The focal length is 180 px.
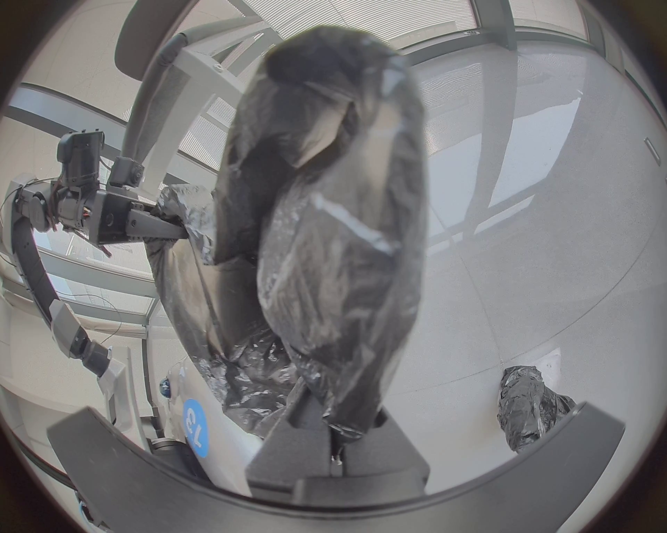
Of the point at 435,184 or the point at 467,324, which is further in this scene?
the point at 435,184

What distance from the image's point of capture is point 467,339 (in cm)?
24.5

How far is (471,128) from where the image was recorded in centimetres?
29.3

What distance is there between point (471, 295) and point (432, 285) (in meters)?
0.07

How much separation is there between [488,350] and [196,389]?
19.15 inches

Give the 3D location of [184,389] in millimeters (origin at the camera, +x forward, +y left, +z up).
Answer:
(223, 261, -217)

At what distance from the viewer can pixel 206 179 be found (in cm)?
67.3

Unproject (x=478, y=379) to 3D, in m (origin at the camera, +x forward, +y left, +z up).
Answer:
(0.216, -0.246, -0.189)

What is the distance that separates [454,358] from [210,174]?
108.7 cm

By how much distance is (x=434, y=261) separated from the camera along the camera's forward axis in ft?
1.00

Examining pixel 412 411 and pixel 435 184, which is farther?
pixel 435 184

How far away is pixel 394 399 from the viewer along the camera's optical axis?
28.1 cm

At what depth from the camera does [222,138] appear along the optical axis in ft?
1.99

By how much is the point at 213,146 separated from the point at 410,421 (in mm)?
1127

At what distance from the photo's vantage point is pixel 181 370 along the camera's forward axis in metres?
0.26

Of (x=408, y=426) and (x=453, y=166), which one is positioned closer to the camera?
(x=408, y=426)

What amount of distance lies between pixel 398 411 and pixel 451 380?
0.12 metres

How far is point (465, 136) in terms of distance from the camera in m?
0.30

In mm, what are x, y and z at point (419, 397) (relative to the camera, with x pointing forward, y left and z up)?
(260, -157, -235)

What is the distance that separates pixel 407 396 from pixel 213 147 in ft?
3.54

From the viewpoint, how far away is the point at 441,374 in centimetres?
25.3
